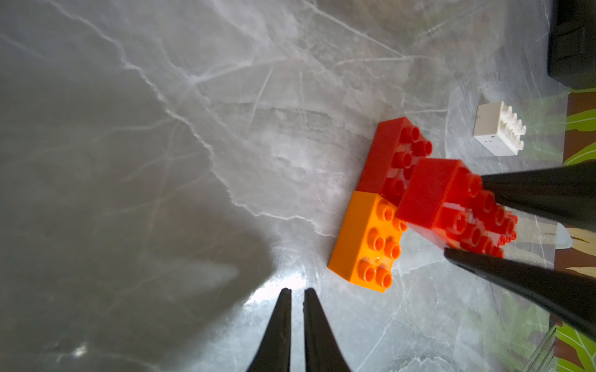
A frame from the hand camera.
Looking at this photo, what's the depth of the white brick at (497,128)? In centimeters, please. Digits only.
20.0
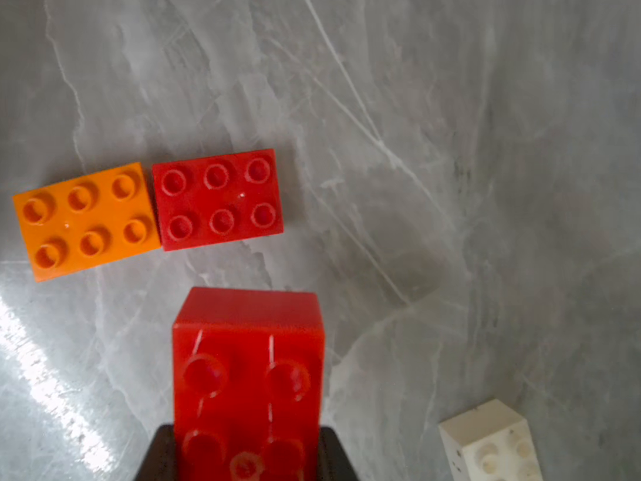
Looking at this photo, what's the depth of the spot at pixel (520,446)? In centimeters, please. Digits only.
19.4
